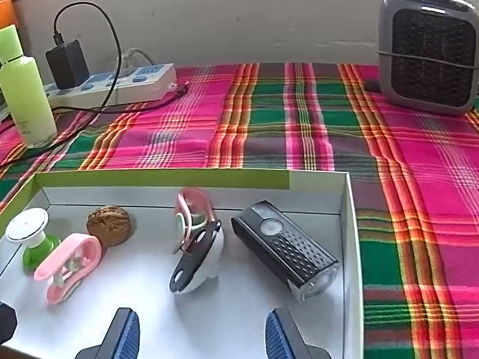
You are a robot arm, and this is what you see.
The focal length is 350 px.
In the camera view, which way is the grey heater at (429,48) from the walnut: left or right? Right
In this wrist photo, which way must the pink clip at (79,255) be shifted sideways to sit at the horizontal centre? Right
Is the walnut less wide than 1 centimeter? Nope
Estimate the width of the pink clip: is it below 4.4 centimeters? Yep
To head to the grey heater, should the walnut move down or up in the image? Up
